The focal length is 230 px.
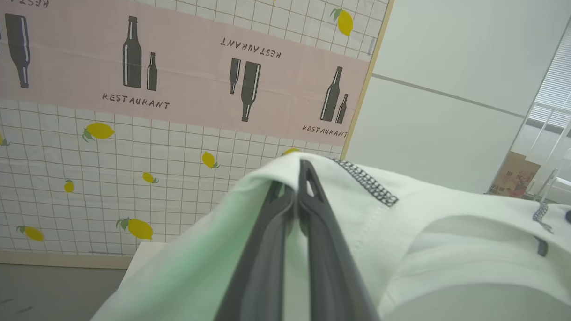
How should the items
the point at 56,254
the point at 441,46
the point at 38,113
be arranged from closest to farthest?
1. the point at 38,113
2. the point at 56,254
3. the point at 441,46

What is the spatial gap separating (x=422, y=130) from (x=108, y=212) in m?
1.309

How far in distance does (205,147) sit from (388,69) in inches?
30.51

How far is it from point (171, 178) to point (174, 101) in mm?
249

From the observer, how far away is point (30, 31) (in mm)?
507

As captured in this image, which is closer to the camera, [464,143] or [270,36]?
[270,36]

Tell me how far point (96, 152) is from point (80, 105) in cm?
13.8

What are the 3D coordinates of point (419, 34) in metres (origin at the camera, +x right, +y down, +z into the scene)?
(0.538, -0.508, 0.895)

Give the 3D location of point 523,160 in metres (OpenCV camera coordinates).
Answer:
(2.182, 0.006, 2.028)

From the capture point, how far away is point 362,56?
71.2 cm

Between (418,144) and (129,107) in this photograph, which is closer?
(129,107)

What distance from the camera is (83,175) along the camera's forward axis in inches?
26.70

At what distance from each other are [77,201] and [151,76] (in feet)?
1.539

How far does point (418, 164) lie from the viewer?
115.6 centimetres

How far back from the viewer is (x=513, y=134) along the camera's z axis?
1.226 m

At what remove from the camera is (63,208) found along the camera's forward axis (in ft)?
2.313

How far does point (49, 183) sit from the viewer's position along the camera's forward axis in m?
0.666

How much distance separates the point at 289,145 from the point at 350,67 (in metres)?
0.315

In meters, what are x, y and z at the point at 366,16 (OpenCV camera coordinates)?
(0.241, -0.431, 0.666)

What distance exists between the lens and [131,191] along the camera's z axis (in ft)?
2.392

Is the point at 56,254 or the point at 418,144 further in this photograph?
the point at 418,144

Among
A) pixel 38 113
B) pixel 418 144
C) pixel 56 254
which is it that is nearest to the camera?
pixel 38 113

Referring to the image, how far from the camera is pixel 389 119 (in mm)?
1018
